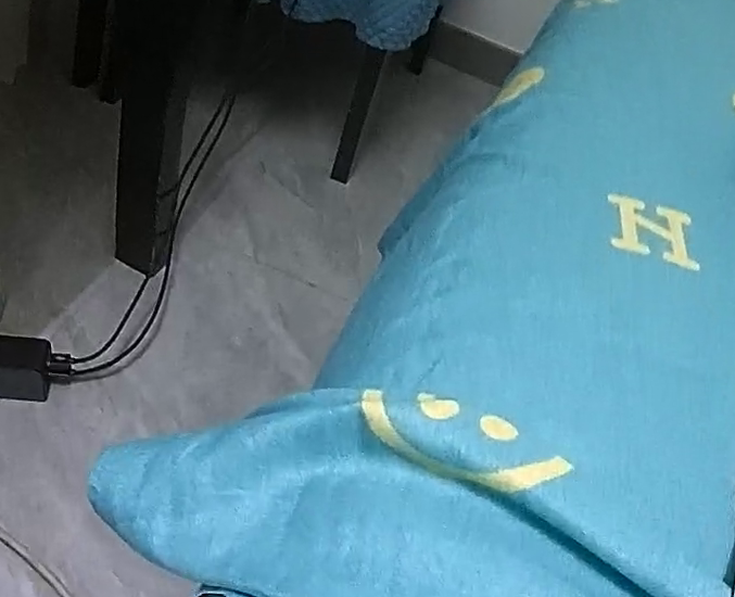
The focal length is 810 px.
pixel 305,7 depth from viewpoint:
866 mm
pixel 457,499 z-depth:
232 mm
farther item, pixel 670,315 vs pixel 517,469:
pixel 670,315
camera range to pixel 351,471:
243 mm
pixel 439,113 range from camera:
1171 mm
